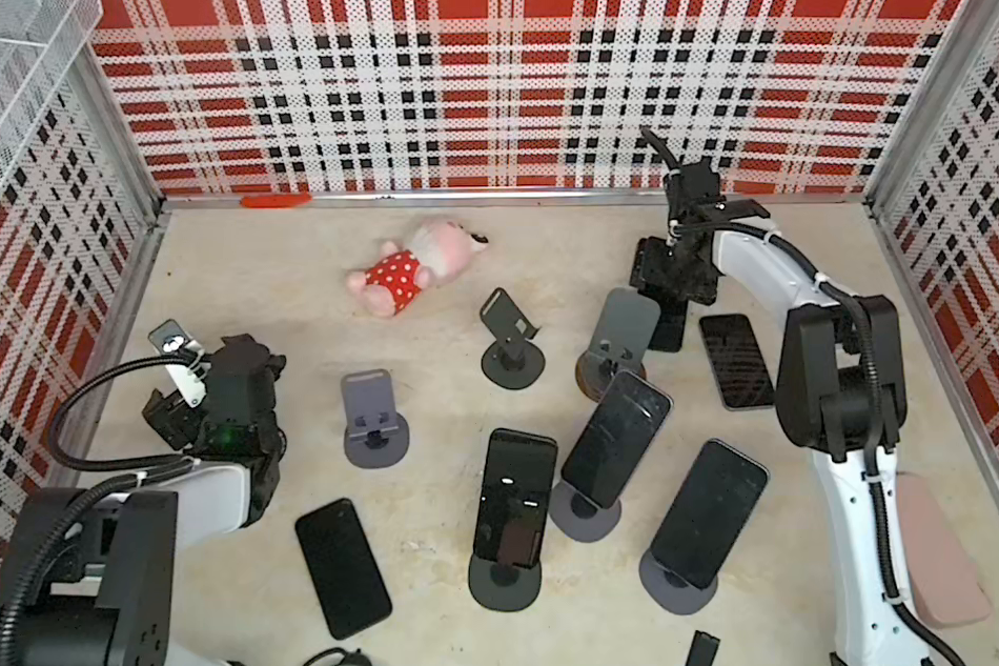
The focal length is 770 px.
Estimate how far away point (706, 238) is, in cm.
84.2
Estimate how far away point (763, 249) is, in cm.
76.8
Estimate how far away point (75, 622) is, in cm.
44.9
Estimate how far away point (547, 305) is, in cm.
110.7
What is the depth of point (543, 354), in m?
1.049
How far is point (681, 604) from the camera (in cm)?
83.8
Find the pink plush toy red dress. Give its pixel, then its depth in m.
(394, 279), 1.050 m
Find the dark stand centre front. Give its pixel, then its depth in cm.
(498, 585), 84.8 cm
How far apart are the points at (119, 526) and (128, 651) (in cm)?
7.3
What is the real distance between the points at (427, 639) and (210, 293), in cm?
58.2
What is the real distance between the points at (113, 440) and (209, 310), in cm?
21.4
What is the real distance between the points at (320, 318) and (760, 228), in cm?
60.0
